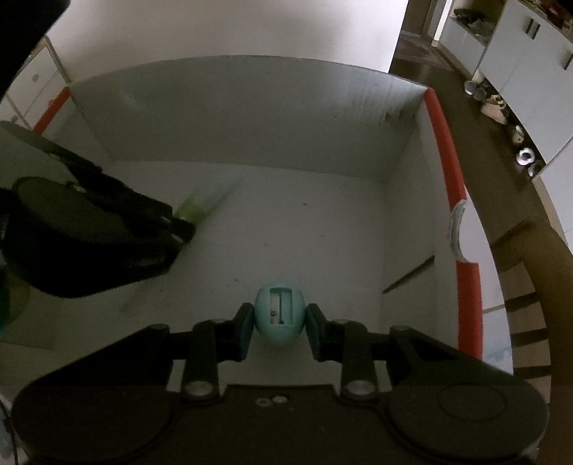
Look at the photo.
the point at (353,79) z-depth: 16.0 cm.
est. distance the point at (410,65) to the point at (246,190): 209.9 cm.
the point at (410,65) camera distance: 162.8 cm.
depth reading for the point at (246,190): 23.3 cm.
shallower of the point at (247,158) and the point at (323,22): The point at (247,158).
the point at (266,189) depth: 23.5 cm.
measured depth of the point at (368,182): 24.1 cm.
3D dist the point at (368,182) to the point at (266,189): 9.3 cm.
